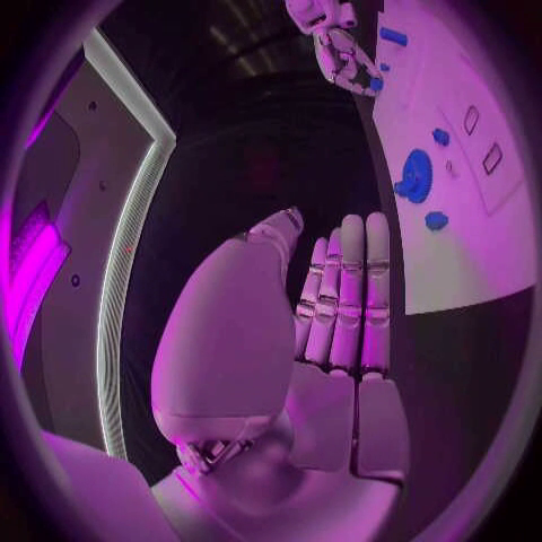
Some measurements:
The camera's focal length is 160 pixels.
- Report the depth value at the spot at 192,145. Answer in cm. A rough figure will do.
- Roughly 111 centimeters
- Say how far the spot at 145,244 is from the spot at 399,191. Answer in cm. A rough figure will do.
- Roughly 146 centimeters
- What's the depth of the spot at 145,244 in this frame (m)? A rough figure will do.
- Roughly 0.96 meters
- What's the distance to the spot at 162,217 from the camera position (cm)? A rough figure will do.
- Roughly 95 centimeters
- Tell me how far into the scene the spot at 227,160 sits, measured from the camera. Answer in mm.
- Roughly 860 millimeters
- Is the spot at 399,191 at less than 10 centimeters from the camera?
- No
